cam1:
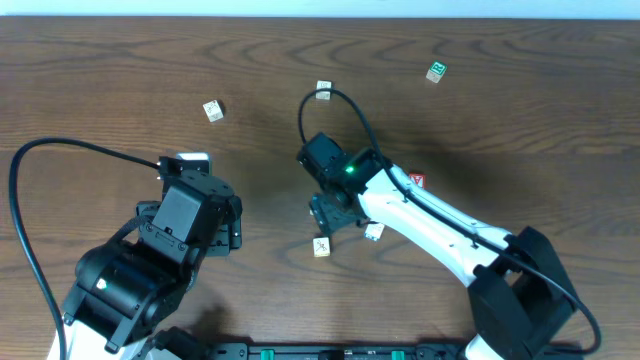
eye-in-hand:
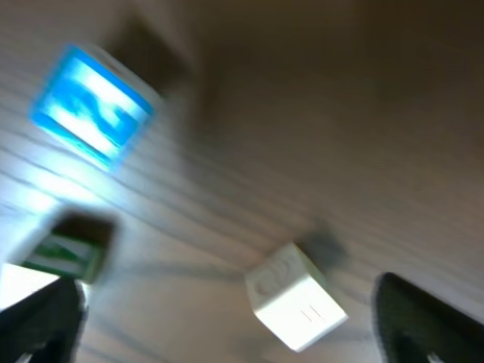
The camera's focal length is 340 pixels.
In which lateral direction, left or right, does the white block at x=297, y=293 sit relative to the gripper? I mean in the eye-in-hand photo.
Right
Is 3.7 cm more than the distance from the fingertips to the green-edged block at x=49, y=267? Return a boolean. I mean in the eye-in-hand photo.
False
